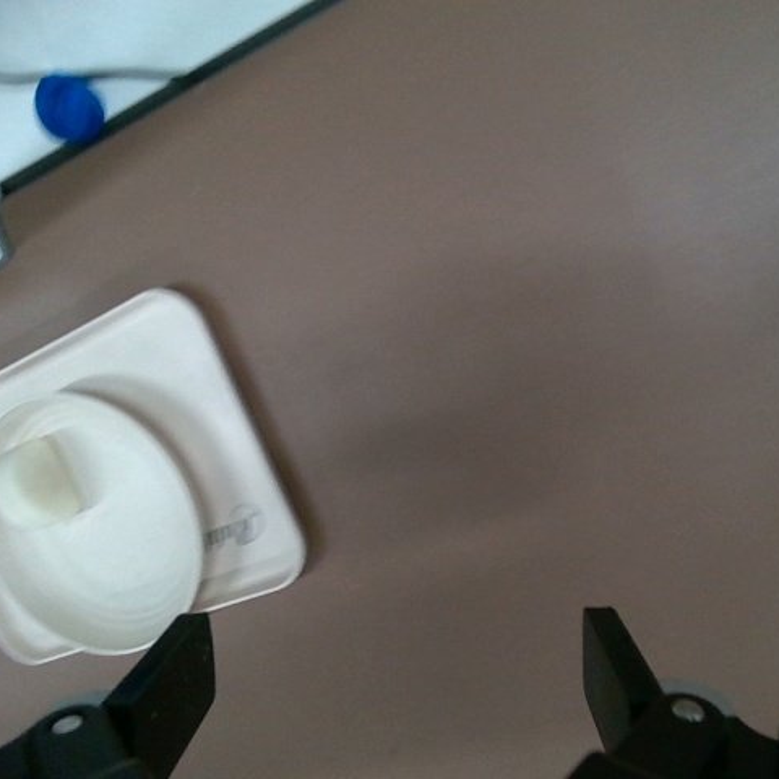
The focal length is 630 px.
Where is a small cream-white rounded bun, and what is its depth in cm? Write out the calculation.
Location: (31, 486)
Edge pixels: (11, 448), (49, 524)
Size in the image = √((49 - 11)² + (524 - 448)²) = 85 px
True size ≈ 6.2 cm
Distance = focal length × true size / size in the image = 630 × 6.2 / 85 = 46.0 cm
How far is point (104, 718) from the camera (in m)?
0.107
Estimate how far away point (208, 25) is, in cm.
37.6
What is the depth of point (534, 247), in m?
0.355
